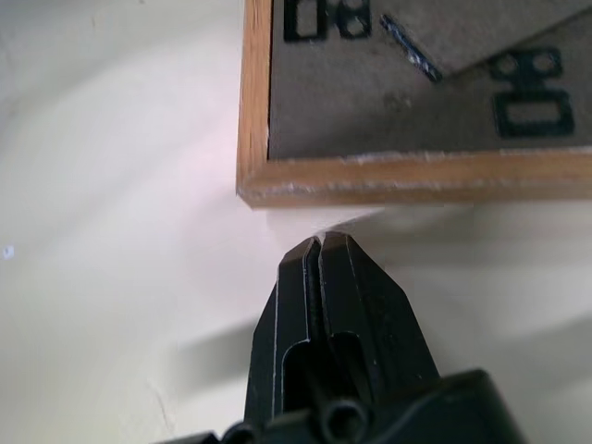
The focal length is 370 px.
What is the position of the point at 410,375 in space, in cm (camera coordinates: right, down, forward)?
(1.9, 2.4, 5.6)

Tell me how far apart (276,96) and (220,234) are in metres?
0.05

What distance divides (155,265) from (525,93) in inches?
4.65

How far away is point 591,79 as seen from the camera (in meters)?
0.09

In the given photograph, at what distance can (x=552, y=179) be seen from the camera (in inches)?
3.38

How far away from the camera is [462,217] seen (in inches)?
4.09

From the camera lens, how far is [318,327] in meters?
0.07

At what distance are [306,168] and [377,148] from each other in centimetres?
1.9

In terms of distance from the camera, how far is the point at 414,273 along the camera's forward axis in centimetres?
10.2

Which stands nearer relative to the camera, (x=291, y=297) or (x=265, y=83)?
(x=291, y=297)

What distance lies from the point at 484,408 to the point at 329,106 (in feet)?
0.26

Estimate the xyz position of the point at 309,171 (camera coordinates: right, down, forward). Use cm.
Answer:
(0.5, -1.3, 9.6)

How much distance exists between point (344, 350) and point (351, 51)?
8.1 centimetres

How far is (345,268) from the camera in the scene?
2.95 inches

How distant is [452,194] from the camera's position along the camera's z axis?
9.6cm

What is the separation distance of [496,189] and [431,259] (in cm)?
2.5

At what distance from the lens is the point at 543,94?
0.09m

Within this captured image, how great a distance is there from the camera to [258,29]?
108mm

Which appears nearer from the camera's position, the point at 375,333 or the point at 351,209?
the point at 375,333

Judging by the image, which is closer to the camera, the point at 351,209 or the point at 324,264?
the point at 324,264

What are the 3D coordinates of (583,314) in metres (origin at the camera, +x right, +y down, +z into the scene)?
(0.077, 0.024, 0.095)
